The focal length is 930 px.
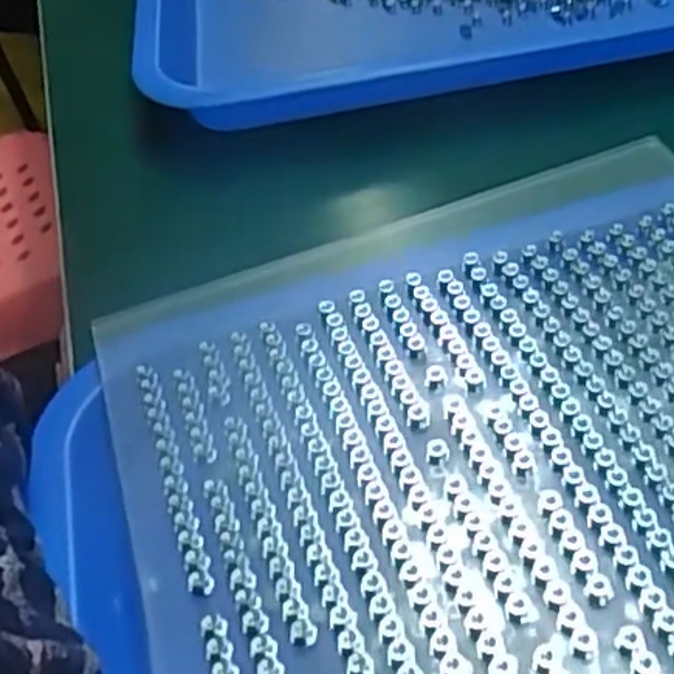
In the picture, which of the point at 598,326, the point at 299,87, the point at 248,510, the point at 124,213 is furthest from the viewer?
the point at 124,213

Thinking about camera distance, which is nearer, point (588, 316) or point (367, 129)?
point (588, 316)

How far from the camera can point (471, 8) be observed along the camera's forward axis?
50.2 cm

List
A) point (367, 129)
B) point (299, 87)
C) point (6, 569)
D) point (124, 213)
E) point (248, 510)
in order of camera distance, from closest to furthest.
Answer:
1. point (6, 569)
2. point (248, 510)
3. point (299, 87)
4. point (367, 129)
5. point (124, 213)

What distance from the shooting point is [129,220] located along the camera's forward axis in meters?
1.298

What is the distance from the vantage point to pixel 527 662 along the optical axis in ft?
0.751

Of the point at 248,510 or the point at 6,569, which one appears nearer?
the point at 6,569

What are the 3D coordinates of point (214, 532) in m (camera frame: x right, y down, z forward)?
(-0.034, 0.054, 0.268)

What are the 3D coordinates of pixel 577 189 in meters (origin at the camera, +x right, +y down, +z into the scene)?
(0.091, -0.056, 0.346)

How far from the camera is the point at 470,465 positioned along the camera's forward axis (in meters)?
0.270

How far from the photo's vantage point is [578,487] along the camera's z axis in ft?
0.853

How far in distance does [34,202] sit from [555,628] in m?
0.935

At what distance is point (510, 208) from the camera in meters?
0.345

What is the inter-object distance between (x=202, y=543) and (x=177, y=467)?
2.9 centimetres

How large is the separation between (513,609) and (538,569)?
0.042 ft

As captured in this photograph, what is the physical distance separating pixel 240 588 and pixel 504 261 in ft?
0.467

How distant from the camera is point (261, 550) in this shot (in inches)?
10.30

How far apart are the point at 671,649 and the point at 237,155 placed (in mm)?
1047

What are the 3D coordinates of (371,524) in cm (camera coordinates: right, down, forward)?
(1.0, 5.2, 26.2)

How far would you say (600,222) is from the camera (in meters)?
0.329

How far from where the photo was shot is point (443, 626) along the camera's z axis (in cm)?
23.9

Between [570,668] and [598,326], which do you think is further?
[598,326]

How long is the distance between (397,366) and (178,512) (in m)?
0.080
